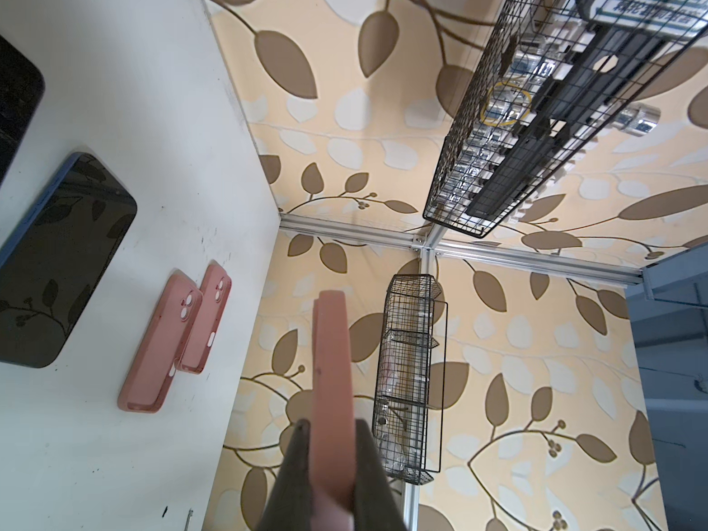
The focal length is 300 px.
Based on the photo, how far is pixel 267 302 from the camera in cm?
79.1

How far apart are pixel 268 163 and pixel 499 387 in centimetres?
72.1

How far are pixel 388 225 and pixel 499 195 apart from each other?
45.0 centimetres

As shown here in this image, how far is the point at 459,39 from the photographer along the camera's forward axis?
0.389 meters

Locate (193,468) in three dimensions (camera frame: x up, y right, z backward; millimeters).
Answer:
(-320, -272, -489)

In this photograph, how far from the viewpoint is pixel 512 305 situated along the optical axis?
81.9 centimetres

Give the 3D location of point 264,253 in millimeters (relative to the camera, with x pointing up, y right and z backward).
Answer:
(26, -214, -699)

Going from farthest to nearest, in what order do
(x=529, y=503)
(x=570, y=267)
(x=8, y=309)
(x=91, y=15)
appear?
(x=570, y=267)
(x=529, y=503)
(x=91, y=15)
(x=8, y=309)

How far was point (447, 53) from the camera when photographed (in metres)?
0.406

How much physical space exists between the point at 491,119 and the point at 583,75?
0.219 ft

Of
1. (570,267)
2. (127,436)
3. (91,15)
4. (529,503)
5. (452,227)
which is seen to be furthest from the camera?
(570,267)

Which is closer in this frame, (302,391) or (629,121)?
(629,121)

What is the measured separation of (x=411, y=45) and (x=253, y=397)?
71.8 cm

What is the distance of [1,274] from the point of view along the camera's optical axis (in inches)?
6.85

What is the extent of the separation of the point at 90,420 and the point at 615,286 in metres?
1.118

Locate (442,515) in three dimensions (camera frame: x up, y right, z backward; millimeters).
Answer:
(-488, 182, -646)

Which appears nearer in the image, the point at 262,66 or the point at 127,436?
the point at 127,436

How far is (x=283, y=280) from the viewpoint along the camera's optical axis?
32.08 inches

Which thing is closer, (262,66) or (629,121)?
(629,121)

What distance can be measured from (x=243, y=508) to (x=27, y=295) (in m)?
0.645

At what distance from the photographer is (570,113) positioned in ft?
0.907

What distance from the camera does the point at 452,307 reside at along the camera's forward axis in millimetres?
802

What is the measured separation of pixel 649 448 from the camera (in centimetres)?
72.2
